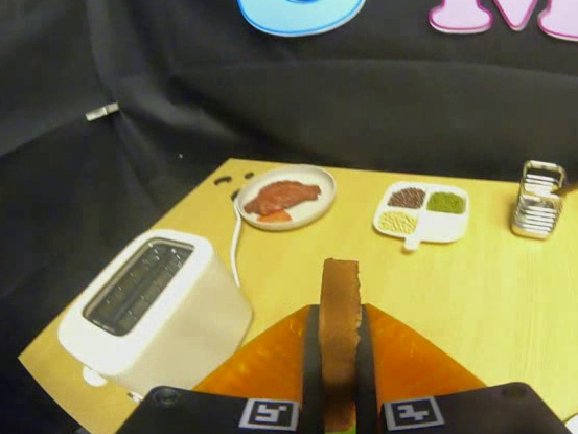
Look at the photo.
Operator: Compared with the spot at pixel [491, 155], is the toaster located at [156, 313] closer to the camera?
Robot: yes
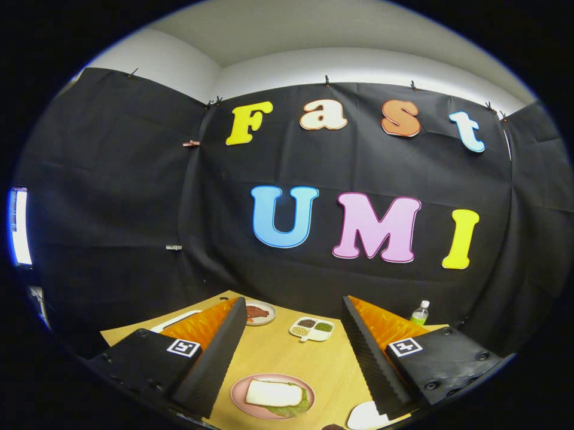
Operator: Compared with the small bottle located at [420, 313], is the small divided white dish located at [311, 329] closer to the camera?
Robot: no
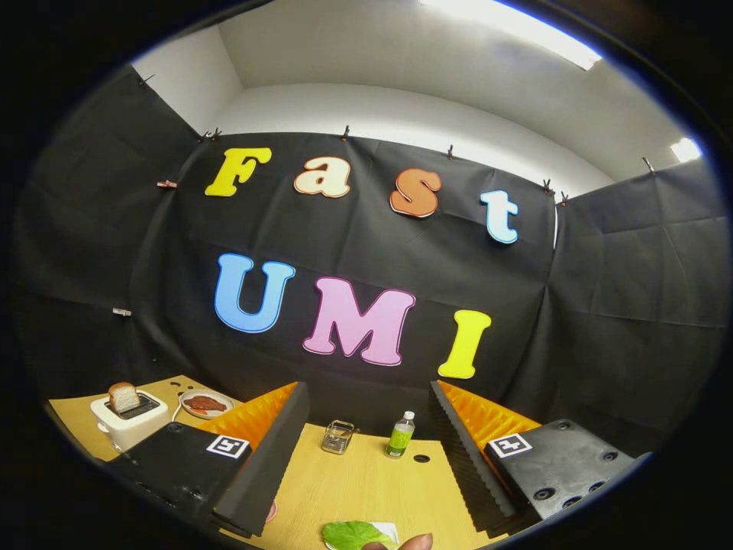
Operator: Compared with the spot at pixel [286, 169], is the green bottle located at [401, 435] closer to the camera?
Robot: yes
